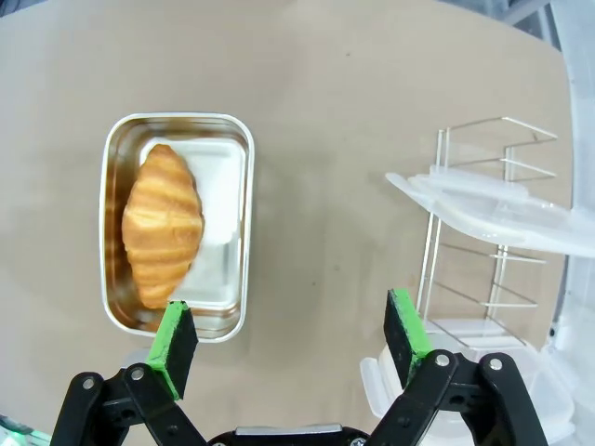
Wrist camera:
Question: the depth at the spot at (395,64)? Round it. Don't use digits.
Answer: Twelve inches

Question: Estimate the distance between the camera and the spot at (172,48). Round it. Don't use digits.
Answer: Twelve inches

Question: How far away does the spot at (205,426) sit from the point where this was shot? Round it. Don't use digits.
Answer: Twelve inches

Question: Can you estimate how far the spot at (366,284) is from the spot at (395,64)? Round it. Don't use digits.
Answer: Nine inches

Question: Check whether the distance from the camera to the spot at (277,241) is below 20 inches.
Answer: Yes

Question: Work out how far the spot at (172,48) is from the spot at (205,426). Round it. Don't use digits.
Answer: Sixteen inches

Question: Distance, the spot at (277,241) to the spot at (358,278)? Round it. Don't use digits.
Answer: Three inches

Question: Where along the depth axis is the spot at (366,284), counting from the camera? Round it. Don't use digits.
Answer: Thirteen inches

